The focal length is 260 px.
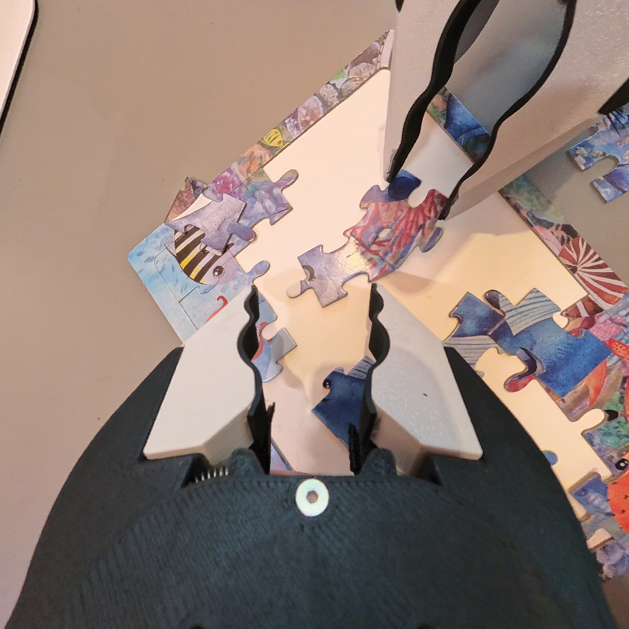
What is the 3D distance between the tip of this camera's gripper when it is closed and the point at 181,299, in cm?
8.9

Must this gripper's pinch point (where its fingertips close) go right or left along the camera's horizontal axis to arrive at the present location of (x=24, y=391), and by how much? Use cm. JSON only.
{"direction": "left", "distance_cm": 20.5}

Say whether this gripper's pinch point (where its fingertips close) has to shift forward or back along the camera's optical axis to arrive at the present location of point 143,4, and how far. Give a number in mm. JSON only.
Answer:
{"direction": "forward", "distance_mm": 30}

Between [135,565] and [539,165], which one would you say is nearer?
[135,565]

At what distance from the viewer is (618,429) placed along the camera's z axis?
13.3 centimetres

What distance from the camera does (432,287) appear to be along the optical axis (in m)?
0.149

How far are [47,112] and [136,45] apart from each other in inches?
3.19

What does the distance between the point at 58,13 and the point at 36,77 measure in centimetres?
4.9

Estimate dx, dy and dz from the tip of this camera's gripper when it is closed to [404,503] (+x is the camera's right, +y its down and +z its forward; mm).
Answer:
(16, 50, -103)

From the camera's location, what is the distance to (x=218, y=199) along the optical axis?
0.170 m

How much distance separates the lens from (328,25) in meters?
0.161

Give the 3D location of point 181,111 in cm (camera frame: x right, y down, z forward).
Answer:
(-8.8, -13.4, 17.5)

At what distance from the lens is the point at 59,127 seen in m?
0.189

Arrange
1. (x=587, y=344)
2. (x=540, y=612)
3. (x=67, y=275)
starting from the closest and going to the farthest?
1. (x=540, y=612)
2. (x=587, y=344)
3. (x=67, y=275)

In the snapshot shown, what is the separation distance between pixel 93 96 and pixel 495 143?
25.5cm

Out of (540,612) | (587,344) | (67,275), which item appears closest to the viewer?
(540,612)

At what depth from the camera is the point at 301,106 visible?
6.41 inches

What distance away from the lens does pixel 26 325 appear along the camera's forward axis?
189 mm

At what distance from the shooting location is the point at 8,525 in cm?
18.6

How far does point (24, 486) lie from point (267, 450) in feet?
0.591

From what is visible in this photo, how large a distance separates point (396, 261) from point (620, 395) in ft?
0.428

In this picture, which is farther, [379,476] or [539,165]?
[539,165]

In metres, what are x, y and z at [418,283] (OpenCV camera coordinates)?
(0.059, -0.018, 0.150)

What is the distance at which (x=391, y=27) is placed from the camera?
0.156 metres

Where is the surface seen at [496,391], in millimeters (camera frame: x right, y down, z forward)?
(98, 42, 143)

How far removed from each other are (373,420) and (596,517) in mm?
159
